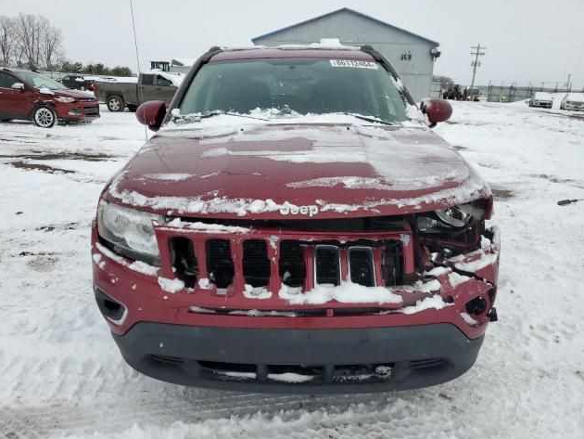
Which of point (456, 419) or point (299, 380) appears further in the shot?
point (456, 419)

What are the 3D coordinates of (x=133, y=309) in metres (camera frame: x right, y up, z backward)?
(-0.58, -0.33, -1.55)

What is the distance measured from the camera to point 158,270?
1555 millimetres

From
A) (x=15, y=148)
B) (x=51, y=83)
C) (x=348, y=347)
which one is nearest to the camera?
(x=348, y=347)

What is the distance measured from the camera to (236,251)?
146 centimetres

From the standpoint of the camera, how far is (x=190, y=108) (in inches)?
110

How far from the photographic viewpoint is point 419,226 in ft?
5.66

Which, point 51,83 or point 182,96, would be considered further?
point 51,83

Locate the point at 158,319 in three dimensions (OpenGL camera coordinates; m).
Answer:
(-0.47, -0.35, -1.51)

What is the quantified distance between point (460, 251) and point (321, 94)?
1.55 meters

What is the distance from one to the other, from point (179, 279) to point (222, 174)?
43 centimetres

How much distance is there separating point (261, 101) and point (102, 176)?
4.31 metres

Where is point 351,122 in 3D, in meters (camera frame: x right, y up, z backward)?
(0.35, 0.57, -2.50)

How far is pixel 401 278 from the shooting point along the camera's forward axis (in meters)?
1.55

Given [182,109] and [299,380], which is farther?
[182,109]

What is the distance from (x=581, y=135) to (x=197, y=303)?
46.1ft

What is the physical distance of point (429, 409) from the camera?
187 cm

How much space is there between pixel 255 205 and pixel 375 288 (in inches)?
19.7

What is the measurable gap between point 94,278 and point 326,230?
0.96 metres

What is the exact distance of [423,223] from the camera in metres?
1.73

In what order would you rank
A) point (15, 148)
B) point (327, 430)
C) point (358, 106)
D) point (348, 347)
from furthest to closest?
point (15, 148) > point (358, 106) > point (327, 430) > point (348, 347)

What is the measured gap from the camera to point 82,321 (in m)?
2.51

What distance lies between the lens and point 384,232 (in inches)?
59.7
